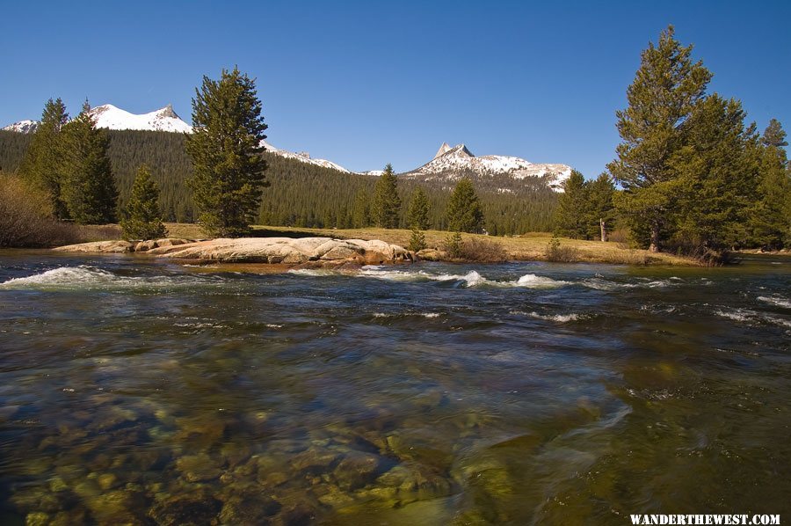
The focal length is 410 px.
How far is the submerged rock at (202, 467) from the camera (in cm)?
339.5
